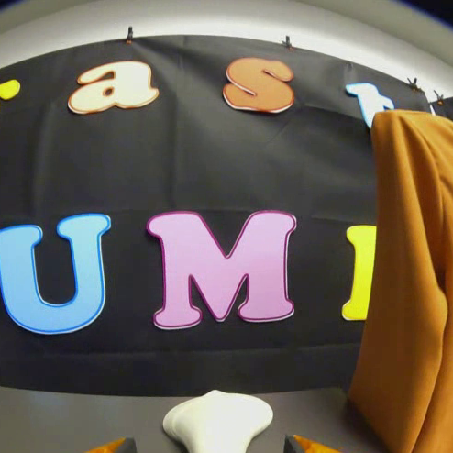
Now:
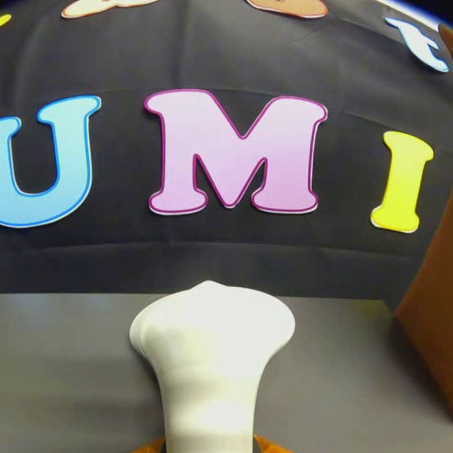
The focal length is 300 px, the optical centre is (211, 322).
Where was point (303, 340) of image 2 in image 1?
[280, 424]
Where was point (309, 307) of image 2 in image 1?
[284, 399]
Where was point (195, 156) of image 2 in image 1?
[190, 276]
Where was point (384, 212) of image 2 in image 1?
[352, 305]
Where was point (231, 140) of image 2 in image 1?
[218, 260]
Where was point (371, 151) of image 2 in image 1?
[337, 250]
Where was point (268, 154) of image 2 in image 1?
[249, 270]
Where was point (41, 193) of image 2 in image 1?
[62, 305]
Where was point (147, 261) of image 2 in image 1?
[153, 367]
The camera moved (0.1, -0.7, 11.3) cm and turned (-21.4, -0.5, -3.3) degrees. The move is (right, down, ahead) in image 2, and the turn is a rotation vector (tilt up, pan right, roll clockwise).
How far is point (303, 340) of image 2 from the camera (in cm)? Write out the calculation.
In image 1: (280, 424)
Lens distortion: too large to triangulate
Estimated depth: about 23.4 cm
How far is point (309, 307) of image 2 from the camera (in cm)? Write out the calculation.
In image 1: (284, 399)
Lens distortion: too large to triangulate
Estimated depth: about 27.1 cm
